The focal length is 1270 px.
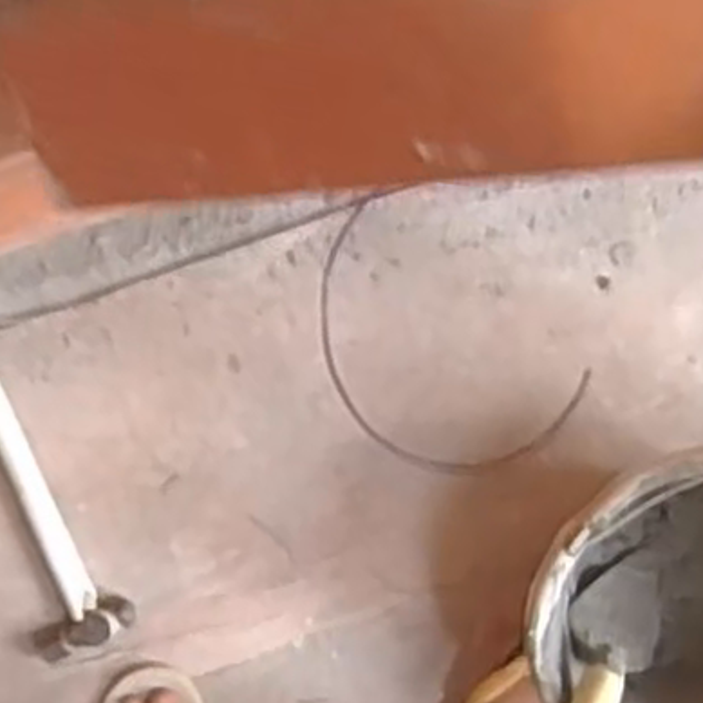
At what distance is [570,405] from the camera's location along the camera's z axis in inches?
41.87

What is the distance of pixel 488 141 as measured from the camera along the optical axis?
39.0 centimetres

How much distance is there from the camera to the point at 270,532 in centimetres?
109.5

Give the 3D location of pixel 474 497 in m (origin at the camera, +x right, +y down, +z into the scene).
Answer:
(0.105, 0.126, 1.073)

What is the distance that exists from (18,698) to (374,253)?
504 mm

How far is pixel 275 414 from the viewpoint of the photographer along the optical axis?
1.09m

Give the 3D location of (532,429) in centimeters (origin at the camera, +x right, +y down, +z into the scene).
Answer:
(15.3, 6.7, 107.1)

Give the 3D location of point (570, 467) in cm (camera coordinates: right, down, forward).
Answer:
(18.3, 9.8, 105.5)

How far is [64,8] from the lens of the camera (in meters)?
0.39

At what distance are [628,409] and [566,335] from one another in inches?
3.15

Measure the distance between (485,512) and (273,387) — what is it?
0.21 metres

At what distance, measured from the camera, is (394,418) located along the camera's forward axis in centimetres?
107.6

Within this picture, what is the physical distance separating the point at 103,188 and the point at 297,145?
0.211 feet

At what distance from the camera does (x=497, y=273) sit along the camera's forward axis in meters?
1.07

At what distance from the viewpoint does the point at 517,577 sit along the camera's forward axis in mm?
1068

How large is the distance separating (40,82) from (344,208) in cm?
67.4

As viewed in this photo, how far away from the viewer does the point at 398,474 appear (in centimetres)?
108.0

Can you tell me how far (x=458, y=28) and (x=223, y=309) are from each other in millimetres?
720
